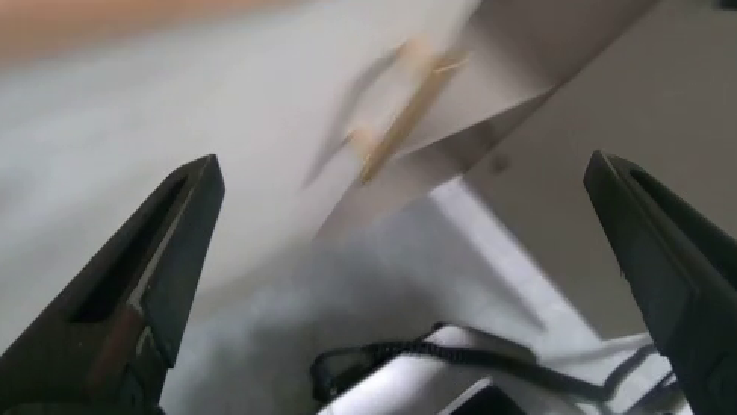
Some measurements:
Question: Which object, the spot at pixel (418, 249) or the spot at pixel (704, 32), has more distance to the camera? Answer in JSON.
Answer: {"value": "spot at pixel (418, 249)"}

Question: Is the spot at pixel (657, 62) more remote from the camera than the spot at pixel (326, 335)? Answer in JSON.
Answer: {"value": false}

Question: What's the camera depth reading for the spot at pixel (474, 240) (centimeters)? Answer in JSON.
Answer: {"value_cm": 106.1}

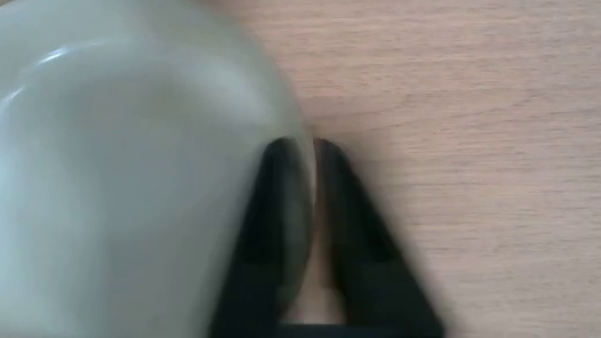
Question: Which object, the spot at pixel (593, 22) or the spot at pixel (517, 235), has more distance to the camera? Answer in JSON.
Answer: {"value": "spot at pixel (593, 22)"}

Question: What's the camera depth reading for the spot at pixel (424, 199) (centimeters)? Answer in JSON.
Answer: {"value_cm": 14.5}

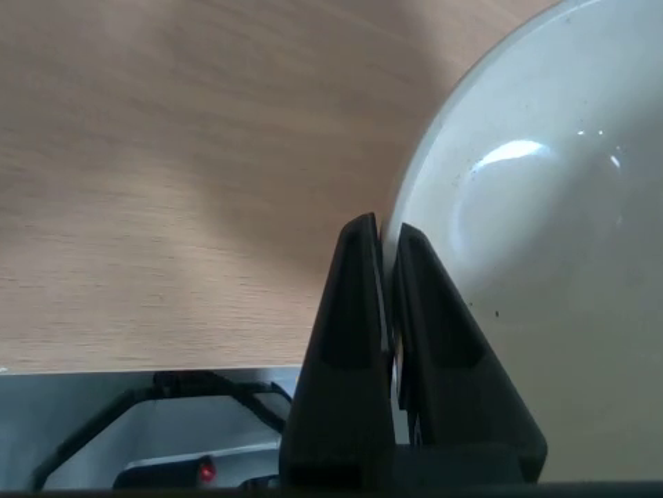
Question: What's the camera depth reading for the spot at pixel (594, 238) (centimeters)? Answer in JSON.
Answer: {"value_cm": 18.4}

